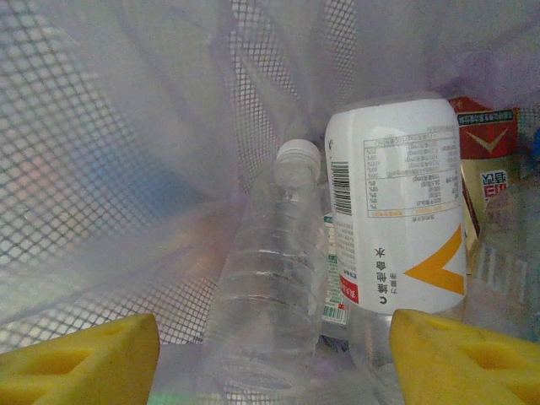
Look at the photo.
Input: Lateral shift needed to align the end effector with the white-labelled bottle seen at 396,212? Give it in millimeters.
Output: Best guess: 57 mm right.
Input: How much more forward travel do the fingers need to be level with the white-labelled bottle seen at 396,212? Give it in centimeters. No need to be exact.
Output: About 7 cm along the axis.
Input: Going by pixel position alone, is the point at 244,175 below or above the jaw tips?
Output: In the picture, the point at 244,175 is above the jaw tips.
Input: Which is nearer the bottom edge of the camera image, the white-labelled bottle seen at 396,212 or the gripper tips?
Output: The gripper tips are nearer the bottom of the camera image than the white-labelled bottle seen at 396,212.
